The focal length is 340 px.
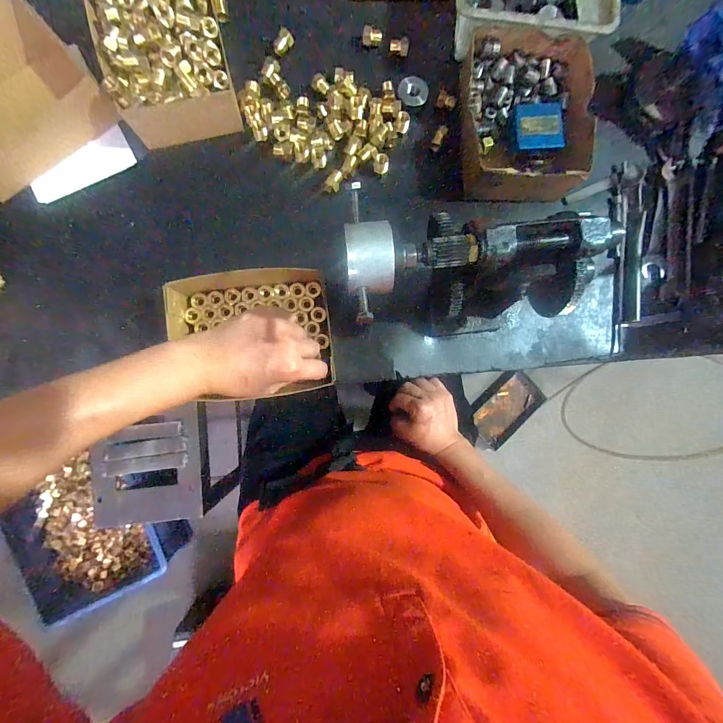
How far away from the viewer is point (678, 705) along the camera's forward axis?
189 mm

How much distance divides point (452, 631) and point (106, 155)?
1.856ft

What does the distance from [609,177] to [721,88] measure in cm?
11.4

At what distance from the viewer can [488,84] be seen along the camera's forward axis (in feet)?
1.278

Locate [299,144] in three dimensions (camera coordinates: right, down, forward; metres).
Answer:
(-0.070, -0.246, 0.381)

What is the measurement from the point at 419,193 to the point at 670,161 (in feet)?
1.014

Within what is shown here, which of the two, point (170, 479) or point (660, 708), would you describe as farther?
point (170, 479)

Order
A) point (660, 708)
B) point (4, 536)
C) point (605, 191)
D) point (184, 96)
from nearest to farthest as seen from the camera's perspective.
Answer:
point (660, 708)
point (184, 96)
point (605, 191)
point (4, 536)

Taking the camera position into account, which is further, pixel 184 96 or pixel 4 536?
pixel 4 536

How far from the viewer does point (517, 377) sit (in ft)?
3.296

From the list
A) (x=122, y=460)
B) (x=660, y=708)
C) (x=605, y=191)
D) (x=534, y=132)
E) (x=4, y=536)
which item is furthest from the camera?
(x=4, y=536)

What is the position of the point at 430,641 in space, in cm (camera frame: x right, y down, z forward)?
(3.9, 15.8, 19.0)

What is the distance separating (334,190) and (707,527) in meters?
0.944

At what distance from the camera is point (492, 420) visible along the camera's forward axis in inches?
39.81

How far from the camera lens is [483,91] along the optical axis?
0.394 metres

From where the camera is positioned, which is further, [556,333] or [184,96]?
[556,333]

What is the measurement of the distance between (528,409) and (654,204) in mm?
726

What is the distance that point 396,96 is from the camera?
1.304 ft

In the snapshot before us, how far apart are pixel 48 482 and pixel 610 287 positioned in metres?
1.255

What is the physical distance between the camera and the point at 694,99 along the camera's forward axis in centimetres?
37.2

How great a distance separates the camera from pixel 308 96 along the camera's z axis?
1.290ft

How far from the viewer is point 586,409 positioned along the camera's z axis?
100.6 cm

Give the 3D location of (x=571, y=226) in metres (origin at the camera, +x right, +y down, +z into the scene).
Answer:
(0.144, -0.093, 0.232)
